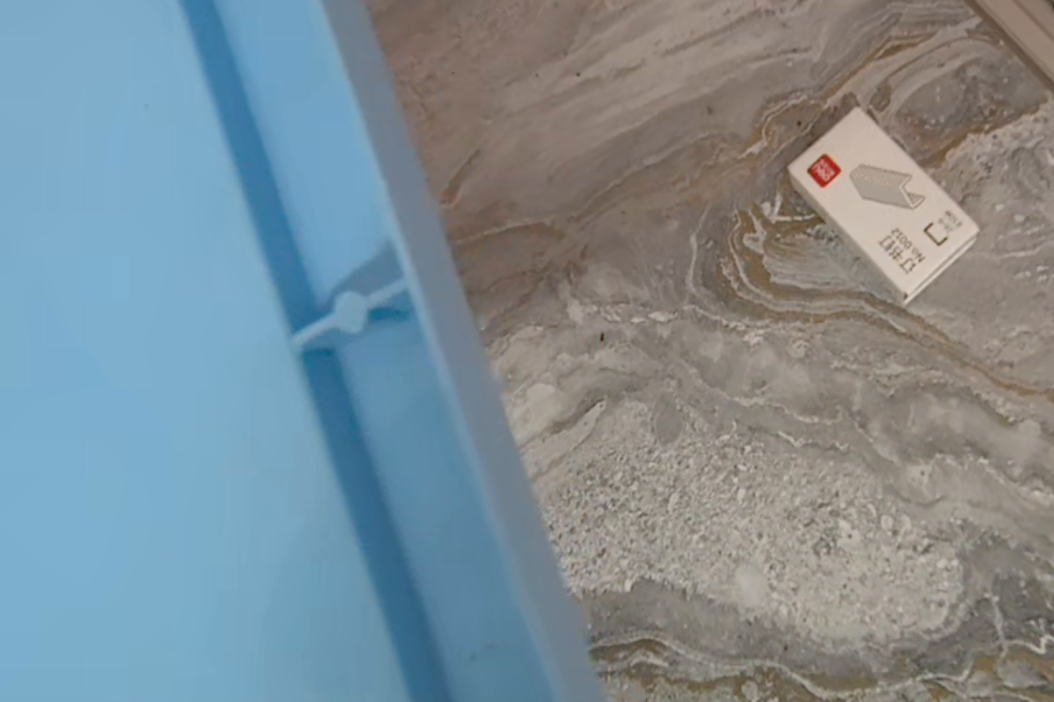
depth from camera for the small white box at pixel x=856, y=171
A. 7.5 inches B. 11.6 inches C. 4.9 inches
B
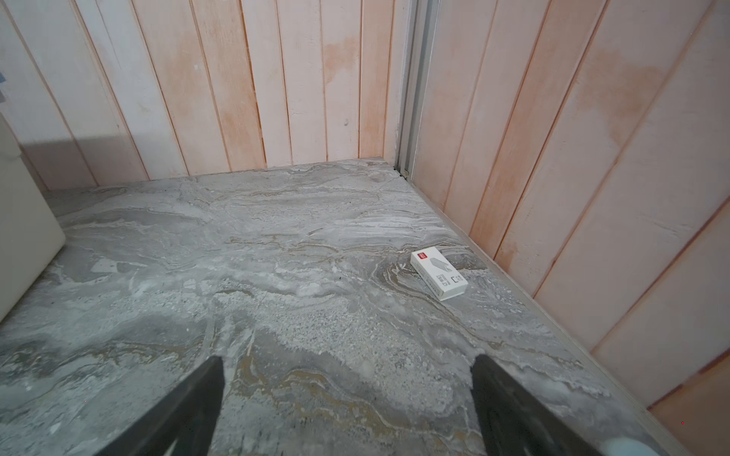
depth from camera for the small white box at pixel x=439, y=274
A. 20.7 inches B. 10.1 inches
B
